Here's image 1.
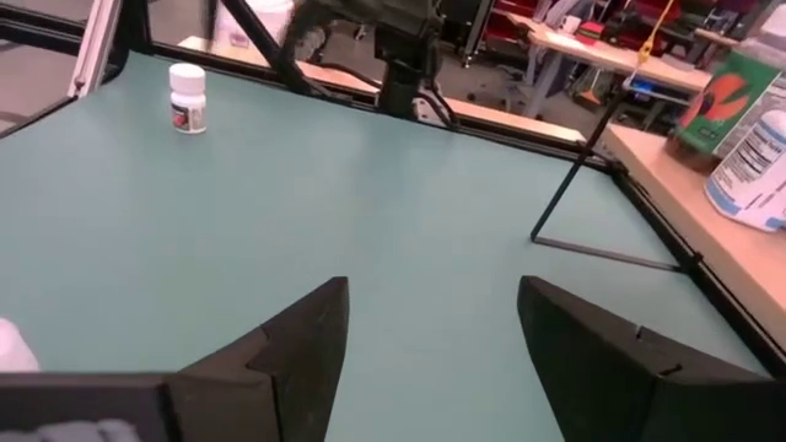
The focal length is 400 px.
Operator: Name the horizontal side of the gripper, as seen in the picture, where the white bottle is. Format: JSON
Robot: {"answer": "left"}
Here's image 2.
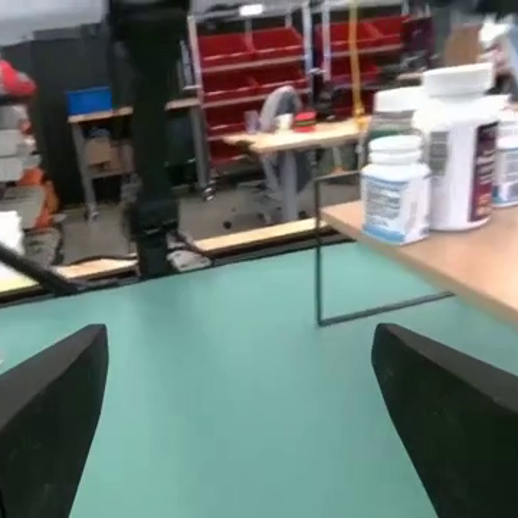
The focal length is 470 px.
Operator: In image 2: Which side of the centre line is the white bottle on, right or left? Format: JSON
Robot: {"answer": "right"}
